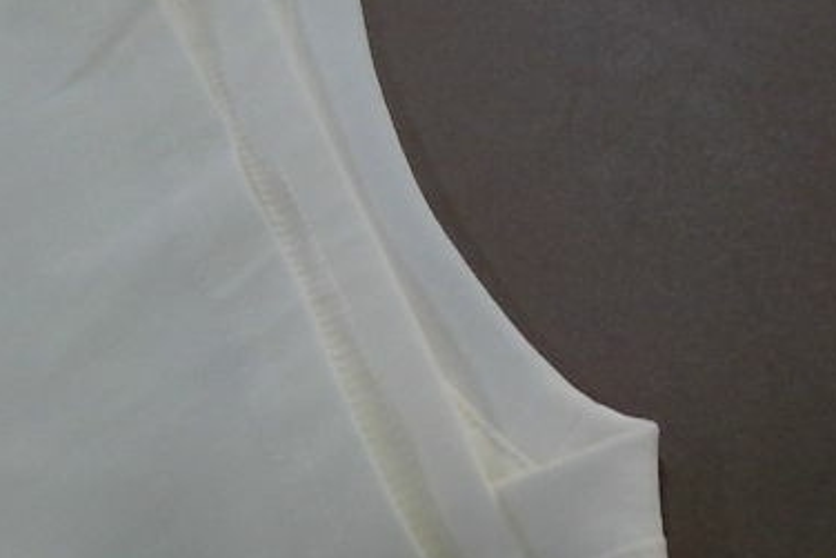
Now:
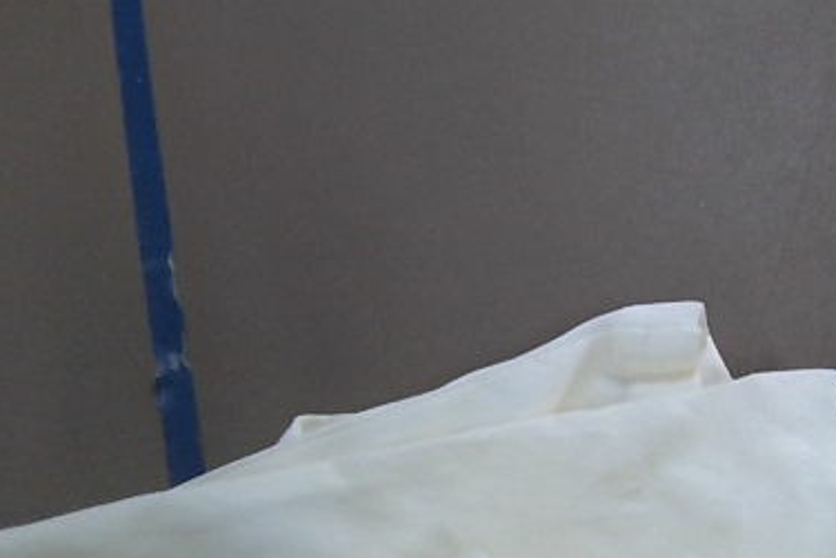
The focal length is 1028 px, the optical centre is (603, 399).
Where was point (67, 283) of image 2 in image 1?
out of view
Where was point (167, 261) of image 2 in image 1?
out of view
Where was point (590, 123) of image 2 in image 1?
out of view
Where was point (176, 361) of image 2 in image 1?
out of view
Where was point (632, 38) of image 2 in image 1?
out of view
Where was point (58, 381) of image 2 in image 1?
out of view
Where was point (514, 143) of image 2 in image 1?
out of view
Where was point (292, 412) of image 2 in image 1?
out of view
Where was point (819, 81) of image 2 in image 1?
out of view
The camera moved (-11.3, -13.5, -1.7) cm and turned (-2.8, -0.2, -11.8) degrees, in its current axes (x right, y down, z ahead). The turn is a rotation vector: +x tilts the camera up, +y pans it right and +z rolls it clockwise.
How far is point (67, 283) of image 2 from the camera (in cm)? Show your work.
Same point in image 1: out of view, so can't triangulate
Depth ≈ 30.1 cm
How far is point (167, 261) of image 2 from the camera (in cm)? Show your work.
Same point in image 1: out of view, so can't triangulate
Depth ≈ 30.1 cm
